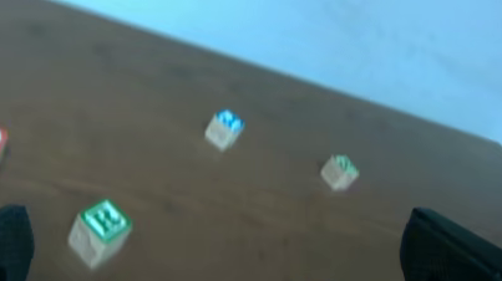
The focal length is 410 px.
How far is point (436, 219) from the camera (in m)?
0.084
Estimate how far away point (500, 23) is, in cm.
79.7
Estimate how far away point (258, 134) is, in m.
0.537
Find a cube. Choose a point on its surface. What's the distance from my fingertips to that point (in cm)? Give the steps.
Where the fingertips would meet: at (209, 227), depth ≈ 9.5 cm
Cube: at (104, 226), depth ≈ 28.7 cm
Ahead = object depth - fingertip depth = 28.7 - 9.5 = 19.2 cm
Right of the fingertips ≈ -7.7 cm
Down from the fingertips ≈ 6.8 cm
Straight-line distance = √(ahead² + right² + down²) = √(19.2² + (-7.7)² + 6.8²) = 21.8 cm
